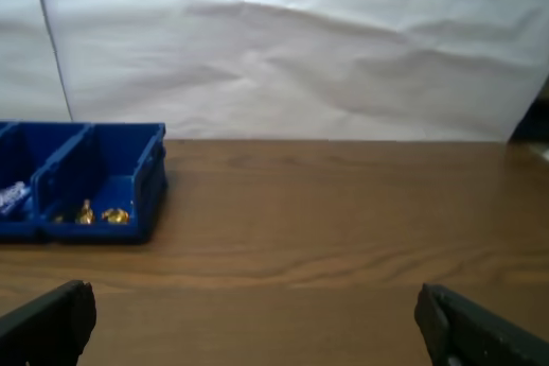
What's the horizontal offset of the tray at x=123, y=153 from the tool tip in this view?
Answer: left: 7.6 inches
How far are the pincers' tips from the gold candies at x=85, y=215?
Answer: 14.4 inches
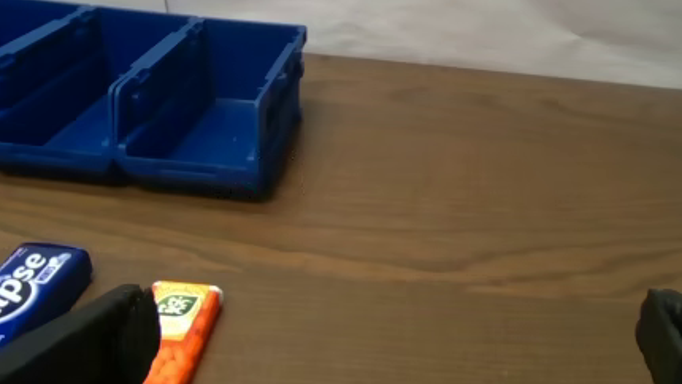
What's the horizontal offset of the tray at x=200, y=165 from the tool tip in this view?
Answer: left: 5.6 inches
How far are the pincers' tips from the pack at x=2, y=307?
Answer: 9.9 inches
